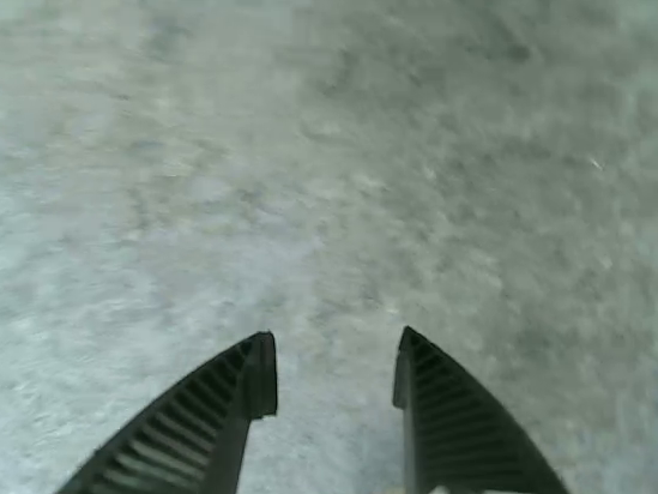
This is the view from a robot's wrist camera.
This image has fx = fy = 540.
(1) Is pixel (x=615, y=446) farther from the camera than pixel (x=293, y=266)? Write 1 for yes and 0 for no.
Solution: 1
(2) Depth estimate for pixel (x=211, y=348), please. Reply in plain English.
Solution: It's roughly 22.9 cm from the lens.
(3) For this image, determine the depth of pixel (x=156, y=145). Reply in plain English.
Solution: Its depth is about 20.3 cm.
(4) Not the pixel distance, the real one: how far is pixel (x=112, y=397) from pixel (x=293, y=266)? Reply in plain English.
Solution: That's roughly 10.1 cm.
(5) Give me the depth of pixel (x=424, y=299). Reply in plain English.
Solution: 22.6 cm from the camera.
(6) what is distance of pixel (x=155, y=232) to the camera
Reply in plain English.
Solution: Approximately 21.3 cm.
